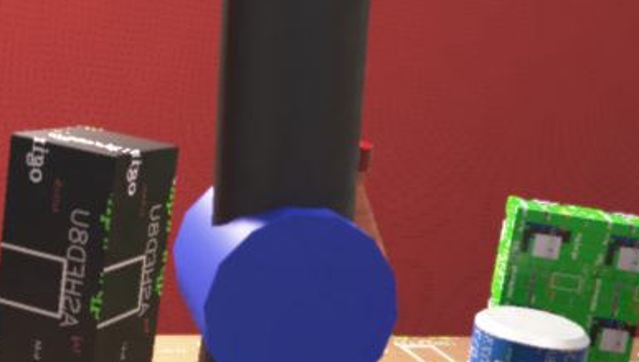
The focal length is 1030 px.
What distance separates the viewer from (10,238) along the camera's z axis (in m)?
0.56

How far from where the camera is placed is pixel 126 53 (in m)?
2.52

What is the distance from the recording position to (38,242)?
0.56 meters

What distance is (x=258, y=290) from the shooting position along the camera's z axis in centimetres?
36.0

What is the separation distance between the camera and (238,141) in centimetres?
37.2

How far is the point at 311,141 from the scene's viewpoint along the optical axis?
1.205 ft

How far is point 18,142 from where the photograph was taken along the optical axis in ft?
1.82
